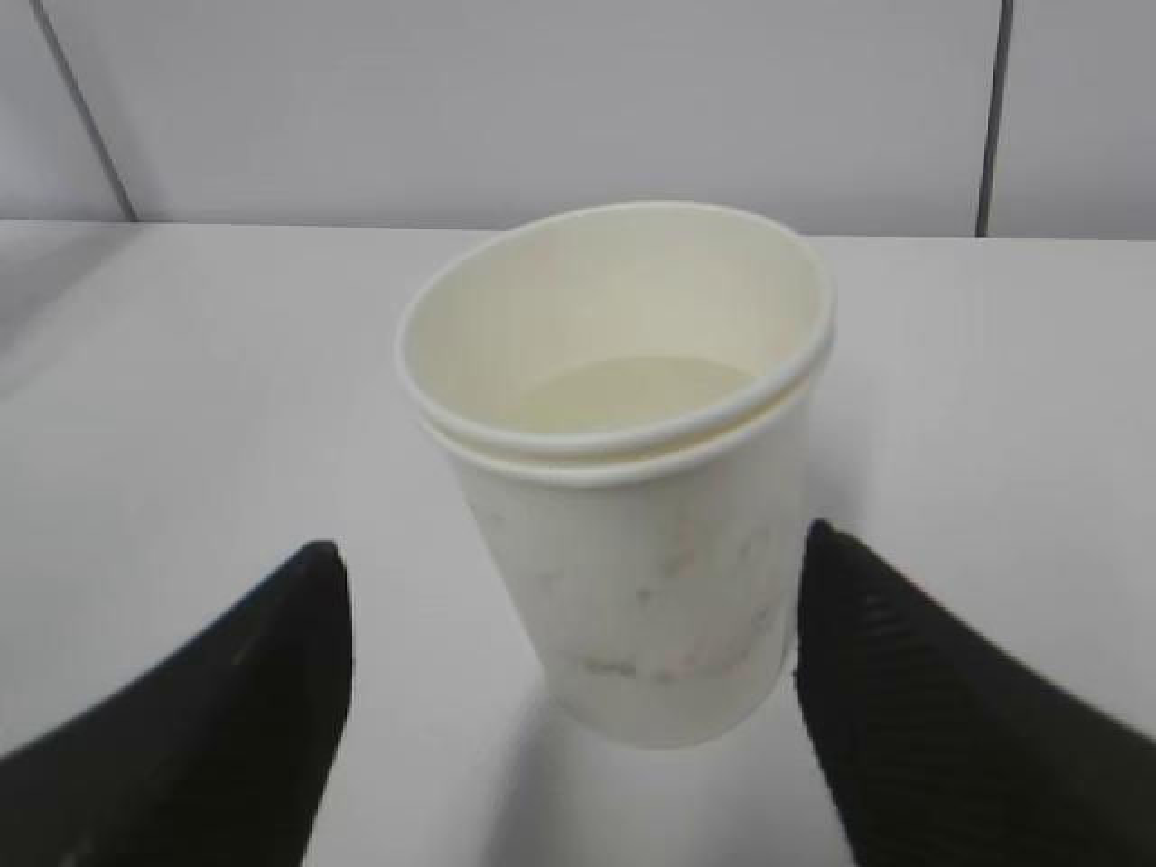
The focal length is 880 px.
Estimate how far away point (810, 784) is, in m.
0.167
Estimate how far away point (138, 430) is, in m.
0.304
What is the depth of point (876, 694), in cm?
9.6
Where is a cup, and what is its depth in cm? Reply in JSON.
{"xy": [611, 365], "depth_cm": 19.3}
